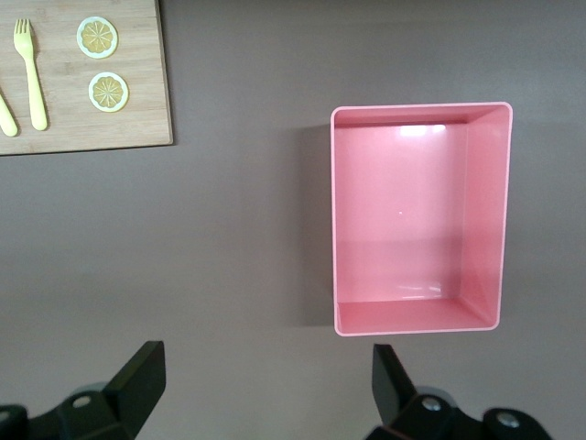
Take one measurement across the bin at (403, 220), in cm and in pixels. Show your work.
True size ≈ 25.4 cm
Edge pixels: (332, 221), (506, 217)
Size in pixels = √((506 - 332)² + (221 - 217)²) = 174 px
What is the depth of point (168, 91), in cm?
55.1
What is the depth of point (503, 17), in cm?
53.8
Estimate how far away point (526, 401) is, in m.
0.644
